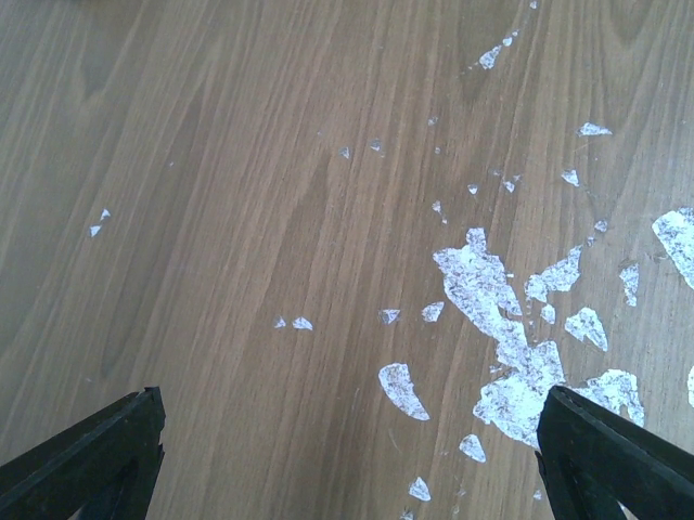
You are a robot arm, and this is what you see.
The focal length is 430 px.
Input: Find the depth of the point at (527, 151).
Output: ~19.1 cm
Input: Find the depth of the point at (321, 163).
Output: ~20.7 cm
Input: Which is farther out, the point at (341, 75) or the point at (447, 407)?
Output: the point at (341, 75)
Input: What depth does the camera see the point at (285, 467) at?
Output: ~18.1 cm
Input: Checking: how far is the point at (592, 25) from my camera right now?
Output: ~19.9 cm
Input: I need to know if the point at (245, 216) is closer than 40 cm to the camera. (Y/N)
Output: Y
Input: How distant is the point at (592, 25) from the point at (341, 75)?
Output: ~12.1 cm
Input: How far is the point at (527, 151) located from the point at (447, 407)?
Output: ~11.9 cm
